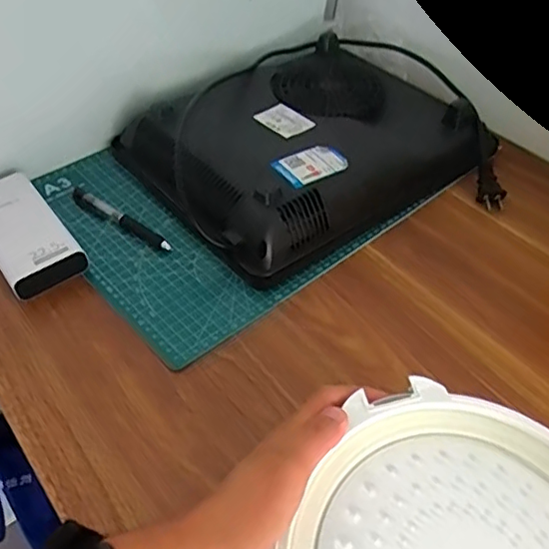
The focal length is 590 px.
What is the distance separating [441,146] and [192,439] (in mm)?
408

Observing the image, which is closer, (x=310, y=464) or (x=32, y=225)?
(x=310, y=464)

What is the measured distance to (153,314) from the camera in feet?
1.627

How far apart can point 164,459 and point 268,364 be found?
11.0cm

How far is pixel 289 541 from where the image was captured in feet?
1.036

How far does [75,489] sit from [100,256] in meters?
0.220

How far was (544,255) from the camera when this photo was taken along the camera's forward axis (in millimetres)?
565

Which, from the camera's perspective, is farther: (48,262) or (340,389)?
(48,262)

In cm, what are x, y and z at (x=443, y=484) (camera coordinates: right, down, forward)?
(9.9, 12.3, 34.4)

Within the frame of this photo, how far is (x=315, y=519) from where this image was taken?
1.074 ft

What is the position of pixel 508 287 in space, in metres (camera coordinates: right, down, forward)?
(0.216, 0.012, 0.544)

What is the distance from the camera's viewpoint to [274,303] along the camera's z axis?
51.0cm

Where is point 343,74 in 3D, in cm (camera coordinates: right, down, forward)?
(8.1, -23.4, 69.0)

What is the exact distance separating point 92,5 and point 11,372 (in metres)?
0.315

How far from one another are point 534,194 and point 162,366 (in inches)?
16.49

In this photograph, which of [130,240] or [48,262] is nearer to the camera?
[48,262]

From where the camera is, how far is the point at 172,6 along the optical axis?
23.49 inches

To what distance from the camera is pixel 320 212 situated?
0.537 metres

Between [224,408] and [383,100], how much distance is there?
0.404 m

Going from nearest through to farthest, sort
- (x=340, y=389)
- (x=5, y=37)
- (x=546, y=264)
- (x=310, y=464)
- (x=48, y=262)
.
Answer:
1. (x=310, y=464)
2. (x=340, y=389)
3. (x=5, y=37)
4. (x=48, y=262)
5. (x=546, y=264)

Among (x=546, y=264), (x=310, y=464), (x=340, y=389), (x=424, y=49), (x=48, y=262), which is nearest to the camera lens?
(x=310, y=464)

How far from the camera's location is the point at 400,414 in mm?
362

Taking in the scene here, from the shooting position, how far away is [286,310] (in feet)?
1.630
